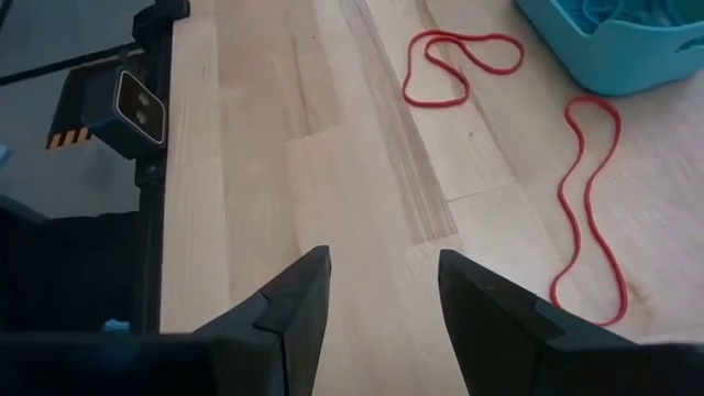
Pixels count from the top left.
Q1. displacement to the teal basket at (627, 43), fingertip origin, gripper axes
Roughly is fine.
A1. Right by 14 centimeters; up by 7 centimeters; forward by 12 centimeters

